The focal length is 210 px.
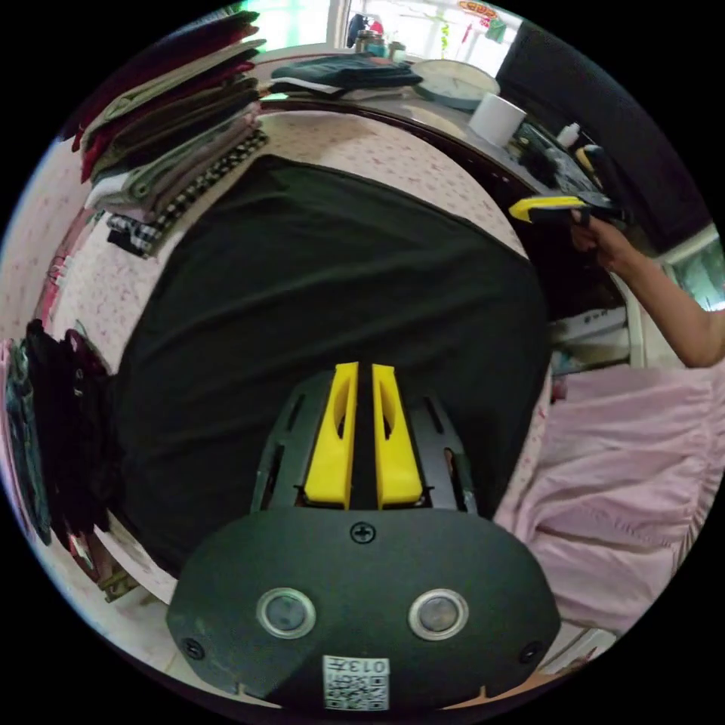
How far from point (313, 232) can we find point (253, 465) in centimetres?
36.9

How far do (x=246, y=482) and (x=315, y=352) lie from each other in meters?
0.22

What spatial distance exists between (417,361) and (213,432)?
320 mm

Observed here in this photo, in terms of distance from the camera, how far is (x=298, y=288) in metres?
0.29

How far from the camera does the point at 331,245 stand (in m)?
0.30

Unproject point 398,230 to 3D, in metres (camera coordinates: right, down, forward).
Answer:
(0.058, -0.237, 0.321)

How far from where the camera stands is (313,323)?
0.29 metres

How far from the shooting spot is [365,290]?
0.992 feet

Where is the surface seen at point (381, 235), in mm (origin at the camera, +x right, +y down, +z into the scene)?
(27, -222, 316)

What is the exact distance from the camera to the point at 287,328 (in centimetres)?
28.4

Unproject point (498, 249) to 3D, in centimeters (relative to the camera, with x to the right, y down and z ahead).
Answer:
(28.2, -24.9, 35.4)

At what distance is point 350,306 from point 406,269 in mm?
110

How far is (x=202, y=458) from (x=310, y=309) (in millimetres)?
282

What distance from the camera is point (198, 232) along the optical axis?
0.27 m

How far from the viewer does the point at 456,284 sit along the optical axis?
0.32 m

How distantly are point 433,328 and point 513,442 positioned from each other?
25.7cm

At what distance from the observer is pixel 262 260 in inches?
11.24

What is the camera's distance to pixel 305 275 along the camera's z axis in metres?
0.29
